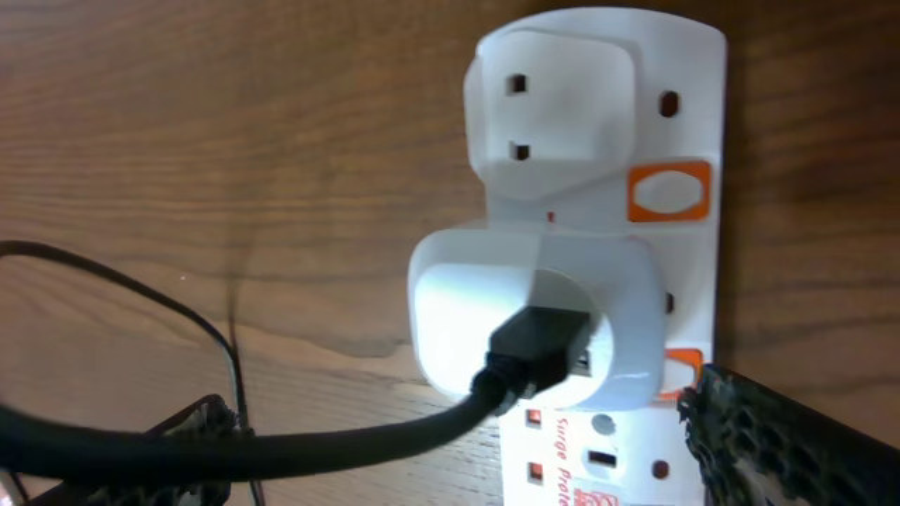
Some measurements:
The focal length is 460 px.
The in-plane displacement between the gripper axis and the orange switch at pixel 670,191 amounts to 6.1 cm right and 3.4 cm up.
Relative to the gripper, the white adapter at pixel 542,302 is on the right.
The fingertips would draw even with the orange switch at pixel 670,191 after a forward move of 4.9 cm.
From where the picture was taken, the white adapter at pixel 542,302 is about 10.9 cm away.
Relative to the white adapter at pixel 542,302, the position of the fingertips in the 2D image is lower.
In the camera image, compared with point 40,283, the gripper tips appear lower.
